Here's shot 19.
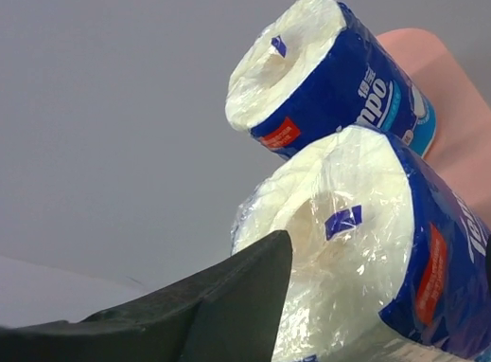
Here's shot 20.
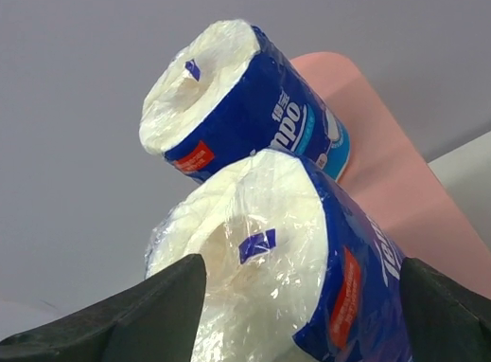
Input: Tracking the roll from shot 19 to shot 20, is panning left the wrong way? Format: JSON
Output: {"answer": "no"}
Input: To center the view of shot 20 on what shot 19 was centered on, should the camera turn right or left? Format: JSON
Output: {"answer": "left"}
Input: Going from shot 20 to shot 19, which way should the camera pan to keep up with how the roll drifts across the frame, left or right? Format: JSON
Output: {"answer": "right"}
